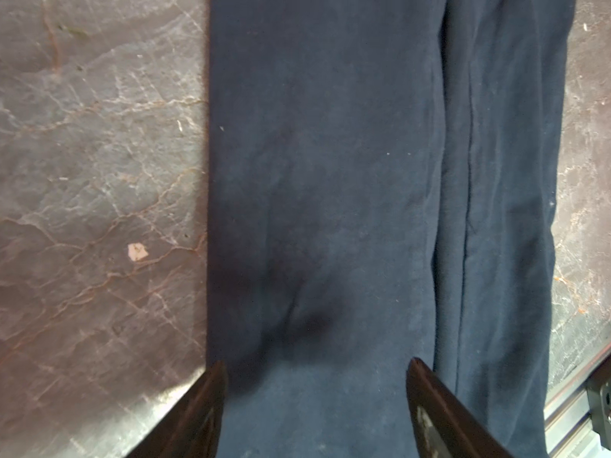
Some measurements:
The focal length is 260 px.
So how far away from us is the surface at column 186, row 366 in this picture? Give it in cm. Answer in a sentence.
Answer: From the lens, the surface at column 186, row 366 is about 12 cm away.
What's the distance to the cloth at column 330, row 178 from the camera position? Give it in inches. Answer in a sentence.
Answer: Measured from the camera, the cloth at column 330, row 178 is 5 in away.
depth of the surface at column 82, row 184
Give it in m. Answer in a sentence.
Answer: Relative to the camera, the surface at column 82, row 184 sits at a depth of 0.11 m.
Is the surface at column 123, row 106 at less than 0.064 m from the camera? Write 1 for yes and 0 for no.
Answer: 0
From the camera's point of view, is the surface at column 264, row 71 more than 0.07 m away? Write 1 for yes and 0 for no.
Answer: 1
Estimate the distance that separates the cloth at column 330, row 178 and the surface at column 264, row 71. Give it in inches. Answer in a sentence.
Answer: The surface at column 264, row 71 lies at a distance from the cloth at column 330, row 178 of about 2 in.
